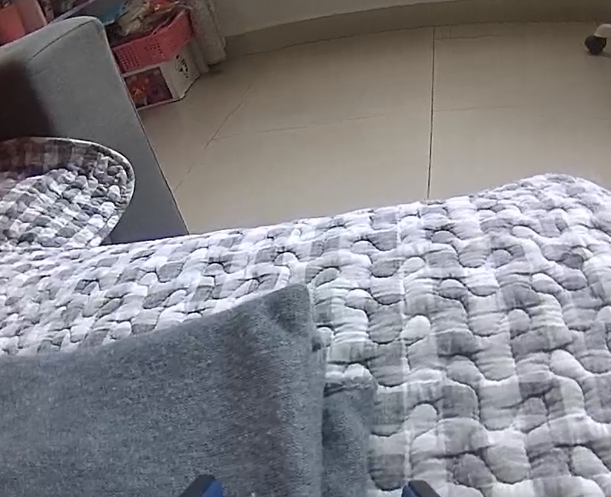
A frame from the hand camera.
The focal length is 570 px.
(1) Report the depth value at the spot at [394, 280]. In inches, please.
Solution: 11.9 in
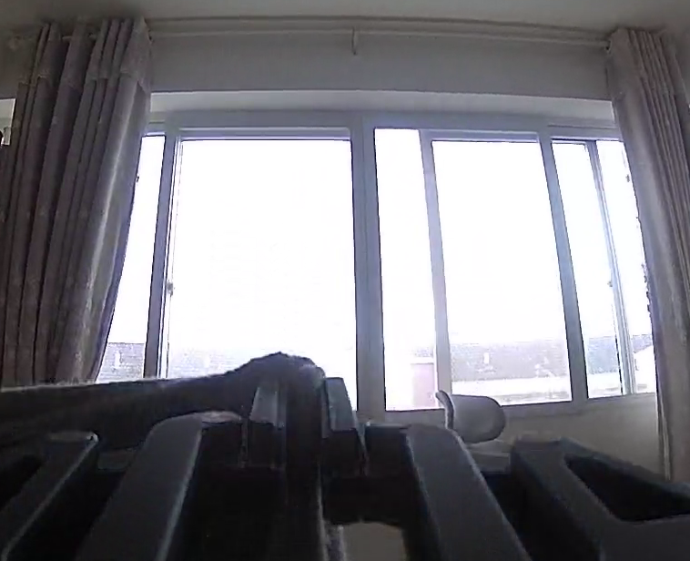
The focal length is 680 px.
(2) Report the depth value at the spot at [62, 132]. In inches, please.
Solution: 92.4 in
